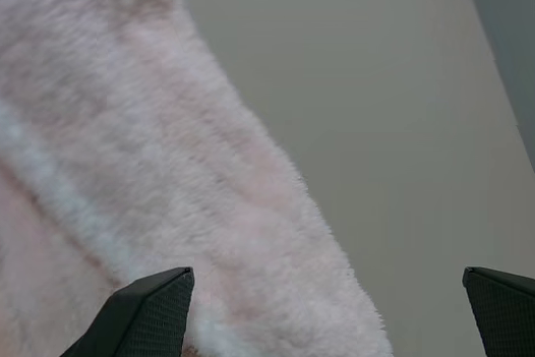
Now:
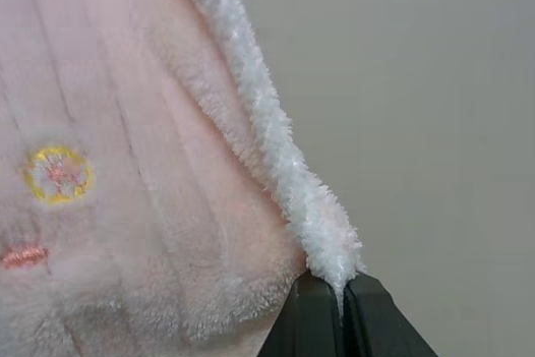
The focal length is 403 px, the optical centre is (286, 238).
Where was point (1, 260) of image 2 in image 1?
out of view
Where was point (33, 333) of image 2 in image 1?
out of view
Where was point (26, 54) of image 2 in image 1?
out of view
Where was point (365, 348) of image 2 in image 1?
on the gripper
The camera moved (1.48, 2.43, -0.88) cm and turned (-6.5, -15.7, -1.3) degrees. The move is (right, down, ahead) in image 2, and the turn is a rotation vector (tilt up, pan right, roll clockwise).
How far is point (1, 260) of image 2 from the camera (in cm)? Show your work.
In image 1: out of view, so can't triangulate
Depth ≈ 9.2 cm
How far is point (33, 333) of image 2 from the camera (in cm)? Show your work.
In image 1: out of view, so can't triangulate
Depth ≈ 9.1 cm
